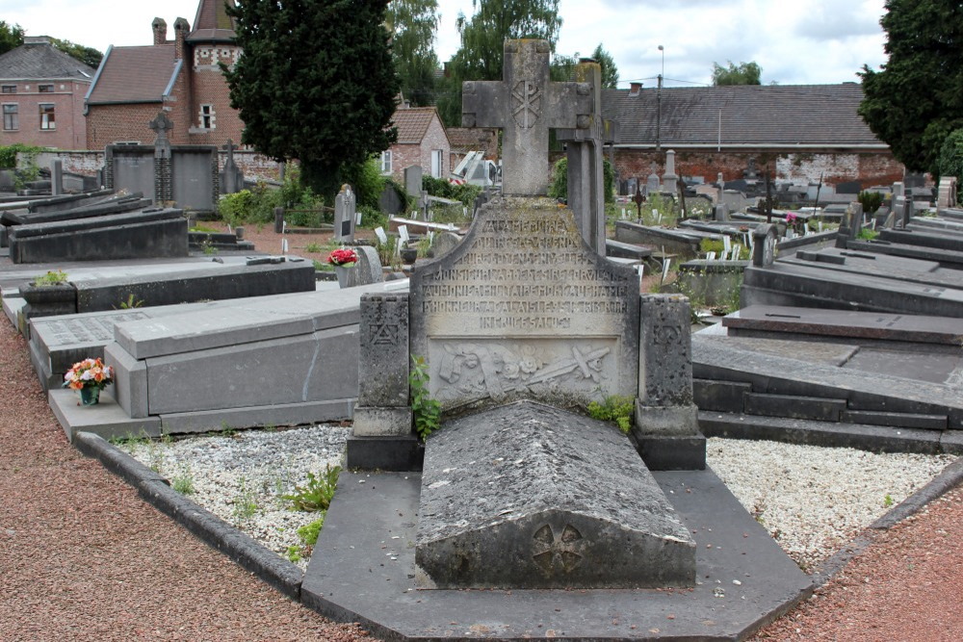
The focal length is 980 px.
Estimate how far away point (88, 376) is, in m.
6.965
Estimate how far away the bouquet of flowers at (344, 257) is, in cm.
1121.1
